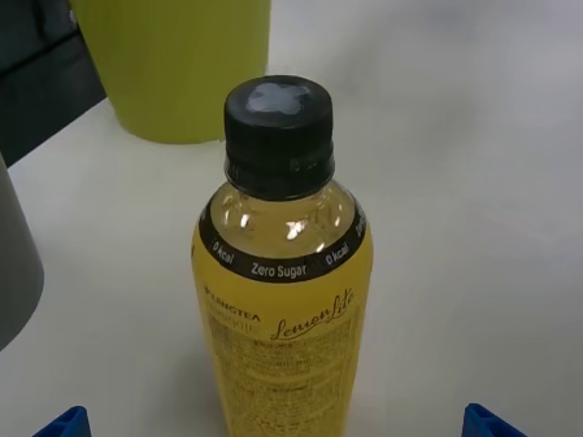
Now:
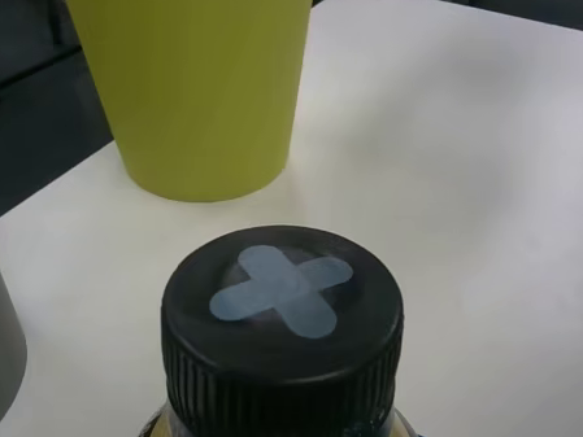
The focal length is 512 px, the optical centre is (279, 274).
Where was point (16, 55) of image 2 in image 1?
[3, 49]
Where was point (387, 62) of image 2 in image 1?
[357, 14]
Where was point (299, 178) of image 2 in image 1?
hidden
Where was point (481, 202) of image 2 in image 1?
[443, 127]
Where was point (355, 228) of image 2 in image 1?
hidden
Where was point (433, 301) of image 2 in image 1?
[398, 209]
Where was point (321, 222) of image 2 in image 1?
hidden
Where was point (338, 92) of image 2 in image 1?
[311, 43]
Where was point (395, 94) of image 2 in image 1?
[364, 41]
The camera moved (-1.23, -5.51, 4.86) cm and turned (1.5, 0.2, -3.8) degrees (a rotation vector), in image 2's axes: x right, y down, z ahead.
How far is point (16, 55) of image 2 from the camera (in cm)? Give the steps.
Match in image 1: (3, 49)
Lens distortion: small
With the camera's turn undone = (3, 49) rotated by (-1.5, -0.2, 3.8) degrees = (19, 47)
Shift in y = 47 - 55 = -8 px, too small to triangulate
Estimated depth ~ 223.1 cm
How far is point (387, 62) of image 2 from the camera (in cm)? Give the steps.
Match in image 1: (357, 14)
Lens distortion: small
With the camera's turn undone = (357, 14) rotated by (-1.5, -0.2, 3.8) degrees = (371, 36)
Shift in y = 36 - 62 = -26 px
Pixels from centre = 36 - 274 = -238 px
Depth = (focal length * move down - pixels from centre * move ahead) / shift = (512 * (-5.51) - (-238) * 4.86) / (-26) = (-2821.12 - (-1156.68)) / (-26) = -1664.44 / (-26) = 64.0 cm
